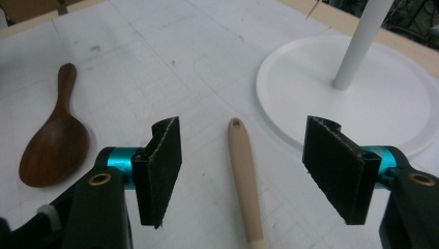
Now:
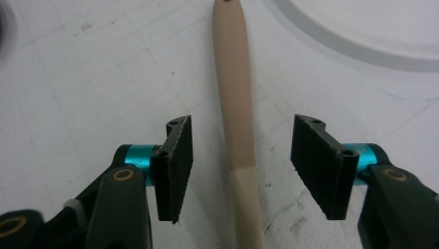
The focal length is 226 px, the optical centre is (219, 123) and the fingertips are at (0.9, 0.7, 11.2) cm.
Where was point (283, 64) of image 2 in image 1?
[275, 166]
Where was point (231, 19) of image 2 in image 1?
[240, 138]
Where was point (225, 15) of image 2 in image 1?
[235, 133]
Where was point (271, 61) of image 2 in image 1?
[268, 164]
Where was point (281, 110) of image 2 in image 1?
[277, 198]
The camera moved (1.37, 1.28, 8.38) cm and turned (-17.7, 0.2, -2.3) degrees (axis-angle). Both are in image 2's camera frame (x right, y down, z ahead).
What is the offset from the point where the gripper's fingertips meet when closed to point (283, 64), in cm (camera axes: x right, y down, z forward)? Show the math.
Same point in image 1: (275, 166)
Lens distortion: small
Without the rotation = (275, 166) rotated by (17.7, -0.2, 2.3) degrees = (273, 98)
Shift in y = 98 - 64 = 34 px
Pixels from centre = 98 - 123 = -25 px
Depth = (focal length * move down - pixels from centre * move ahead) / shift = (226 * 1.28 - (-25) * 8.38) / 34 = (289.28 - (-209.5)) / 34 = 498.78 / 34 = 14.7 cm
Right of the camera = (x - centre x) * depth / focal length = (283 - 219) * 14.7 / 226 = 4.2 cm
Down from the camera = (y - centre y) * depth / focal length = (64 - 123) * 14.7 / 226 = -3.8 cm
Offset = (right, down, depth) - fingertips = (4.2, -3.8, 14.7) - (0.9, 0.7, 11.2) = (3.3, -4.5, 3.5) cm
Between the fingers? no
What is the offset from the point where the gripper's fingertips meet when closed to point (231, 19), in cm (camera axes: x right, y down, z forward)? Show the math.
Same point in image 1: (240, 138)
Lens distortion: small
Without the rotation = (240, 138) rotated by (17.7, -0.2, 2.3) degrees = (241, 68)
Shift in y = 68 - 19 = 49 px
Pixels from centre = 68 - 123 = -55 px
Depth = (focal length * move down - pixels from centre * move ahead) / shift = (226 * 1.28 - (-55) * 8.38) / 49 = (289.28 - (-460.9)) / 49 = 750.18 / 49 = 15.3 cm
Right of the camera = (x - centre x) * depth / focal length = (231 - 219) * 15.3 / 226 = 0.8 cm
Down from the camera = (y - centre y) * depth / focal length = (19 - 123) * 15.3 / 226 = -7.0 cm
Offset = (right, down, depth) - fingertips = (0.8, -7.0, 15.3) - (0.9, 0.7, 11.2) = (-0.1, -7.7, 4.1) cm
Between the fingers? no
